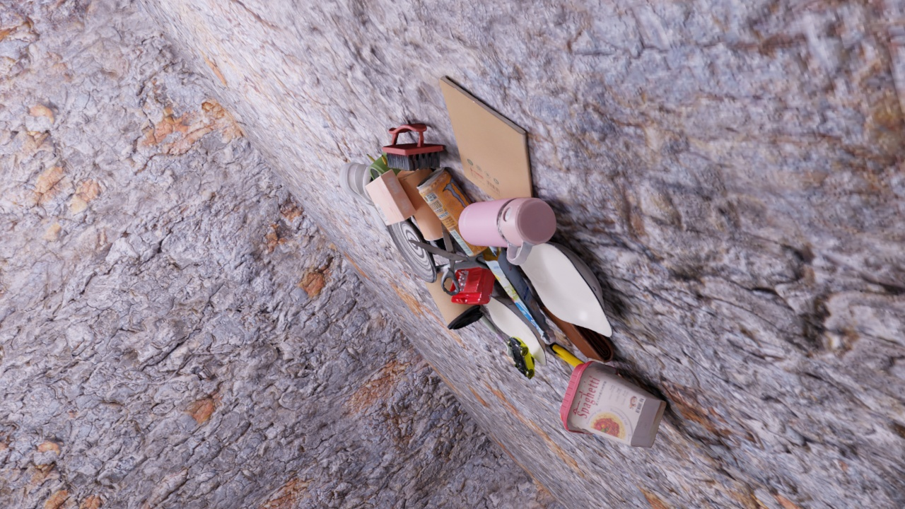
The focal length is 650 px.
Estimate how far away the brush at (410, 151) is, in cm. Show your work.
Edges: (382, 148), (445, 148)
Real size across the view ≈ 9.9 cm
Size in the image = 445 - 382 = 63 px
Distance = focal length · real size / size in the image = 650 · 9.9 / 63 = 102.1 cm
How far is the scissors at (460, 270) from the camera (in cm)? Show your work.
Edges: (410, 239), (489, 300)
Real size across the view ≈ 17.3 cm
Size in the image = √((489 - 410)² + (300 - 239)²) = 100 px
Distance = focal length · real size / size in the image = 650 · 17.3 / 100 = 112.5 cm
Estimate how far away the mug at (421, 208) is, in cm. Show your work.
Edges: (414, 170), (428, 240)
Real size across the view ≈ 12.3 cm
Size in the image = √((428 - 414)² + (240 - 170)²) = 71 px
Distance = focal length · real size / size in the image = 650 · 12.3 / 71 = 112.6 cm
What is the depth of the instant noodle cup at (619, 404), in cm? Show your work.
Edges: (565, 391), (659, 422)
Real size across the view ≈ 15.4 cm
Size in the image = √((659 - 565)² + (422 - 391)²) = 99 px
Distance = focal length · real size / size in the image = 650 · 15.4 / 99 = 101.1 cm
